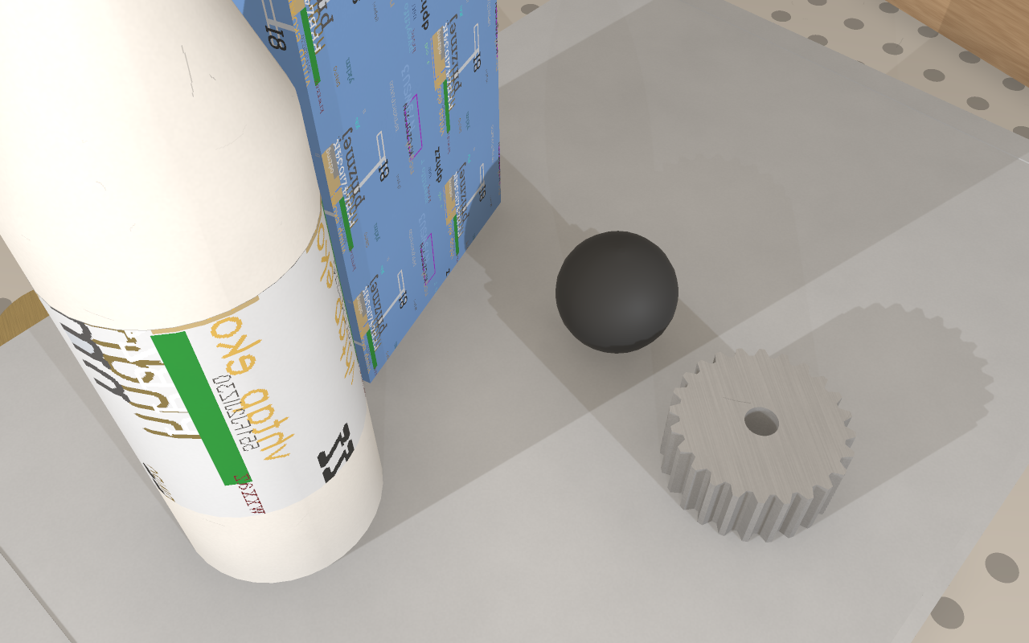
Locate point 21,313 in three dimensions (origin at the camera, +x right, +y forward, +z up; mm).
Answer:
(-291, 550, 5)

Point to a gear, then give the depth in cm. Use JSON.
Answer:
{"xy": [746, 462], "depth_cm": 26.0}

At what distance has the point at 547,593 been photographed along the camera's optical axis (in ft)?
0.856

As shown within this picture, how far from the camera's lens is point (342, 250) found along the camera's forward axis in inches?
10.08

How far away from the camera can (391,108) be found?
0.253 metres

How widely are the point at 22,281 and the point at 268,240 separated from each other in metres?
0.633

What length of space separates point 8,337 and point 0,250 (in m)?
0.233

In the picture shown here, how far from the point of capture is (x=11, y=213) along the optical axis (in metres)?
0.156

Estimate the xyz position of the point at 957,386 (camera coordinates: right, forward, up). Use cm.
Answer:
(14.5, 30.5, -2.1)

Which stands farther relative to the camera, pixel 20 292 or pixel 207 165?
pixel 20 292

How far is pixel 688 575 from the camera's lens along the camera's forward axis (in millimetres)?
264

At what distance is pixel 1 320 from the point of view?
0.547 m

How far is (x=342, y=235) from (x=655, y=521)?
12.2 cm

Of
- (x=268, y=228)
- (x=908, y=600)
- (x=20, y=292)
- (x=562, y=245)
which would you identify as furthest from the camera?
(x=20, y=292)

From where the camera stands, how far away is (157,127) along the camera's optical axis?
14.9 cm

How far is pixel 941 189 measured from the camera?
0.363 metres

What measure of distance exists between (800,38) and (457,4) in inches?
8.58

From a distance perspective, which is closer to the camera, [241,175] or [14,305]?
[241,175]
